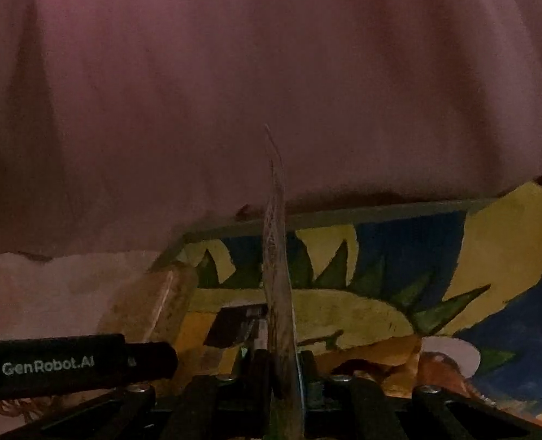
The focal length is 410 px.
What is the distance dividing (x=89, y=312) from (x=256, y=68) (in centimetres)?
32.6

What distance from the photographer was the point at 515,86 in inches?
12.01

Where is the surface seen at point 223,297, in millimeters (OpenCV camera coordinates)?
(-41, 66, 348)

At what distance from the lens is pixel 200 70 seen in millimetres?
488

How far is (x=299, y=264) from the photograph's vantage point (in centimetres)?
35.5

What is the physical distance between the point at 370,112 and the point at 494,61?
0.14m

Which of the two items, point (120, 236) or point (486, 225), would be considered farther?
point (120, 236)

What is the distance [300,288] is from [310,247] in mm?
47

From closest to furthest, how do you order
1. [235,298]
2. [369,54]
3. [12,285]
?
[235,298] → [369,54] → [12,285]

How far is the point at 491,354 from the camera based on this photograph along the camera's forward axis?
0.684ft

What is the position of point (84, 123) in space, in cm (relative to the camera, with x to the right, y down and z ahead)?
(-27.7, -14.9, 55.2)

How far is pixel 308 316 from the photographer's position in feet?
0.97

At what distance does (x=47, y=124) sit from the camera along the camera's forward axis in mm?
578

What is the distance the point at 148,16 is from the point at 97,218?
31.4 cm

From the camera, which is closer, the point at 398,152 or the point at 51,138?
the point at 398,152

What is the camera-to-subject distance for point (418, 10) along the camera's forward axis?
0.33m

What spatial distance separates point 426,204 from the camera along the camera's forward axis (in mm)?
330

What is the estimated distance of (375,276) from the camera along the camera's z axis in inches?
12.37

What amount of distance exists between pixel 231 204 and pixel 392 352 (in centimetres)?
32.7

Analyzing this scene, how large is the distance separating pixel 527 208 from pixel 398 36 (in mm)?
208

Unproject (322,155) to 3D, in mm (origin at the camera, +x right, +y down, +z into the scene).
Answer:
(56, -71, 442)

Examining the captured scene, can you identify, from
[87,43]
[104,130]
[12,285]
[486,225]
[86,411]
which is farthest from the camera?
[104,130]

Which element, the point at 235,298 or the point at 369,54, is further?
the point at 369,54
